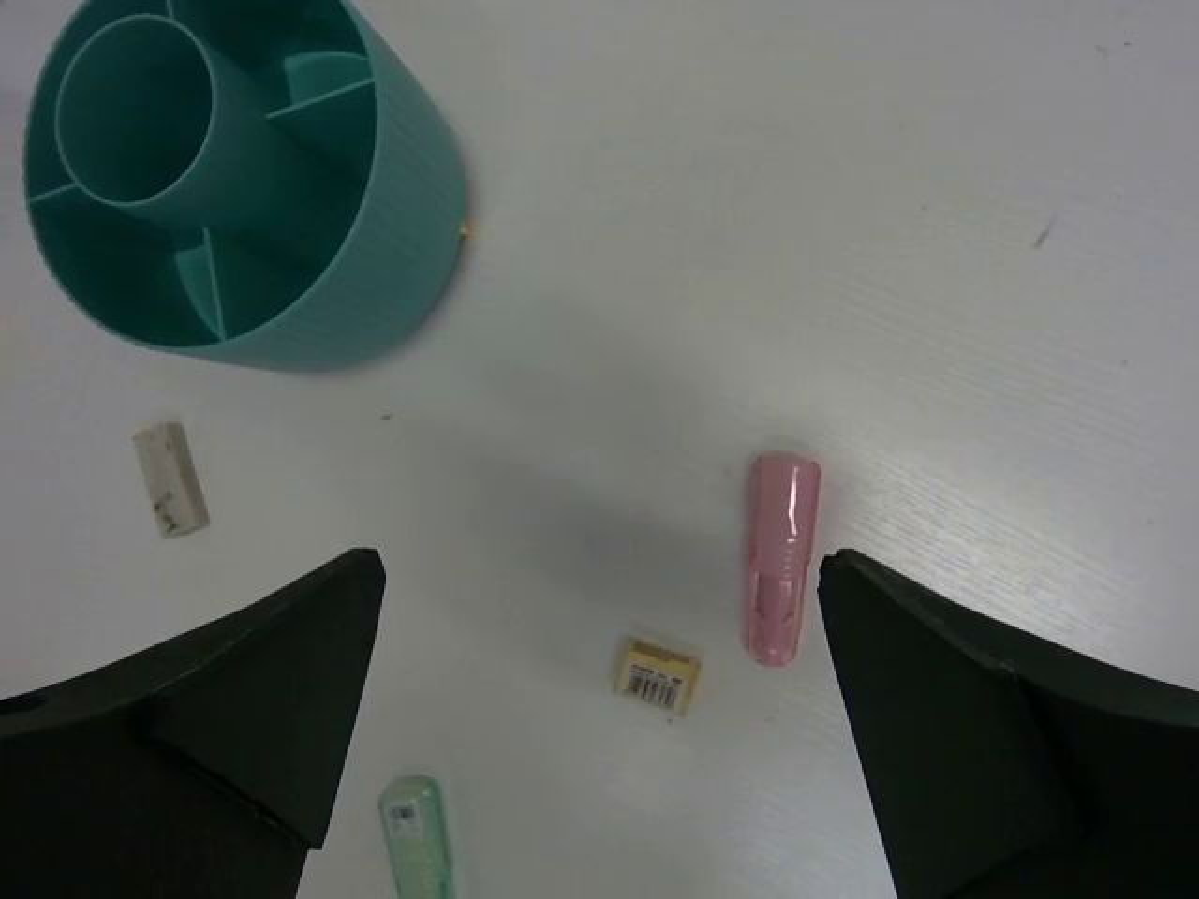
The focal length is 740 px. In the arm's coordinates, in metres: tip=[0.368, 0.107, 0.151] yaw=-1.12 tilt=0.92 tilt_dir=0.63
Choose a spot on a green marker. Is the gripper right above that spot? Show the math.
Green marker: pixel (416, 843)
Spot straight below the gripper: (695, 527)
Gap right in the picture ≈ -0.124 m
Gap up in the picture ≈ -0.141 m
Picture right, in the arm's axes = (cos(yaw), sin(yaw)) = (cos(-1.12), sin(-1.12)) = (0.436, -0.900)
Picture up, in the arm's axes = (-sin(yaw), cos(yaw)) = (0.900, 0.436)
Move = gap right × picture right + gap up × picture up = -0.124 × (0.436, -0.900) + (-0.141) × (0.900, 0.436) = (-0.181, 0.050) m
Goal = tip + move = (0.368, 0.107) + (-0.181, 0.050) = (0.187, 0.157) m
Length of the move = √((-0.181)² + 0.050²) = 0.188 m
Lined up (within 0.02 m)? 0.188 ≥ 0.02, so no
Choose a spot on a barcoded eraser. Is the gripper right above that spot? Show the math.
Barcoded eraser: pixel (660, 675)
Spot straight below the gripper: (695, 527)
Gap right in the picture ≈ -0.014 m
Gap up in the picture ≈ -0.061 m
Picture right, in the arm's axes = (cos(yaw), sin(yaw)) = (cos(-1.12), sin(-1.12)) = (0.436, -0.900)
Picture up, in the arm's axes = (-sin(yaw), cos(yaw)) = (0.900, 0.436)
Move = gap right × picture right + gap up × picture up = -0.014 × (0.436, -0.900) + (-0.061) × (0.900, 0.436) = (-0.061, -0.014) m
Goal = tip + move = (0.368, 0.107) + (-0.061, -0.014) = (0.307, 0.093) m
Length of the move = √((-0.061)² + (-0.014)²) = 0.063 m
Lined up (within 0.02 m)? 0.063 ≥ 0.02, so no
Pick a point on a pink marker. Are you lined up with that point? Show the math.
Pink marker: pixel (782, 557)
Spot straight below the gripper: (695, 527)
Gap right in the picture ≈ 0.035 m
Gap up in the picture ≈ -0.012 m
Picture right, in the arm's axes = (cos(yaw), sin(yaw)) = (cos(-1.12), sin(-1.12)) = (0.436, -0.900)
Picture up, in the arm's axes = (-sin(yaw), cos(yaw)) = (0.900, 0.436)
Move = gap right × picture right + gap up × picture up = 0.035 × (0.436, -0.900) + (-0.012) × (0.900, 0.436) = (0.004, -0.037) m
Goal = tip + move = (0.368, 0.107) + (0.004, -0.037) = (0.372, 0.070) m
Length of the move = √(0.004² + (-0.037)²) = 0.037 m
Lined up (within 0.02 m)? 0.037 ≥ 0.02, so no
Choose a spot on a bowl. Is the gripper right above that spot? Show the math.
Bowl: pixel (403, 178)
Spot straight below the gripper: (695, 527)
Gap right in the picture ≈ -0.092 m
Gap up in the picture ≈ 0.126 m
Picture right, in the arm's axes = (cos(yaw), sin(yaw)) = (cos(-1.12), sin(-1.12)) = (0.436, -0.900)
Picture up, in the arm's axes = (-sin(yaw), cos(yaw)) = (0.900, 0.436)
Move = gap right × picture right + gap up × picture up = -0.092 × (0.436, -0.900) + 0.126 × (0.900, 0.436) = (0.073, 0.138) m
Goal = tip + move = (0.368, 0.107) + (0.073, 0.138) = (0.441, 0.245) m
Length of the move = √(0.073² + 0.138²) = 0.156 m
Lined up (within 0.02 m)? 0.156 ≥ 0.02, so no
